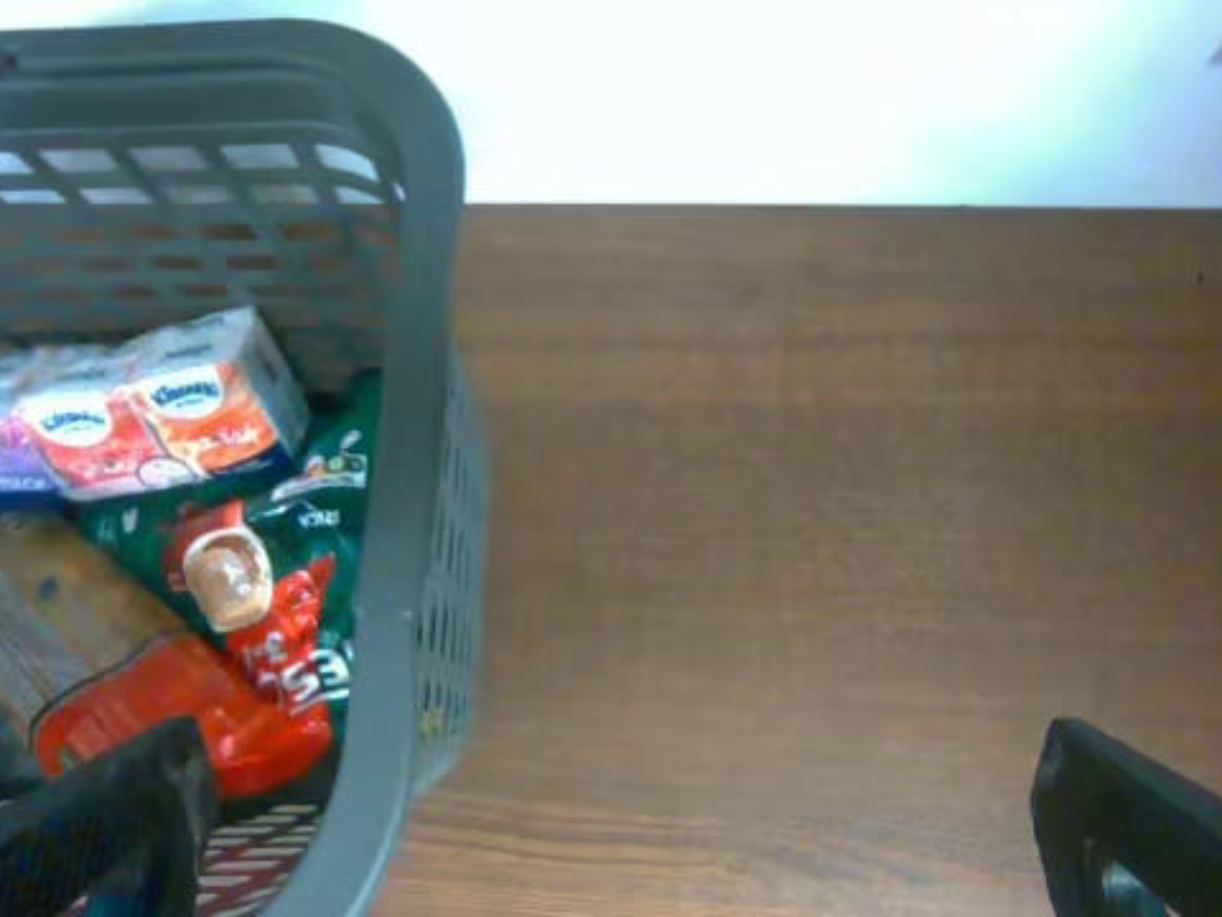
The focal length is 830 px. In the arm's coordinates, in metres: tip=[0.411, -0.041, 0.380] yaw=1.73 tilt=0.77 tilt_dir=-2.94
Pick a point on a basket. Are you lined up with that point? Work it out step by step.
Basket: at (92, 182)
Where the gripper would land if lowered straight down: (654, 755)
Offset right in the image ≈ -0.228 m
Offset up in the image ≈ 0.218 m
Image right, in the arm's axes = (cos(yaw), sin(yaw)) = (cos(1.73), sin(1.73)) = (-0.159, 0.987)
Image up, in the arm's axes = (-sin(yaw), cos(yaw)) = (-0.987, -0.159)
Move = offset right * image right + offset up * image up = -0.228 * (-0.159, 0.987) + 0.218 * (-0.987, -0.159) = (-0.179, -0.260) m
New position = tip + move = (0.411, -0.041) + (-0.179, -0.260) = (0.232, -0.301) m
Distance to move = sqrt((-0.179)^2 + (-0.260)^2) = 0.316 m
Lined up (within 0.02 m)? 0.316 >= 0.02, so no
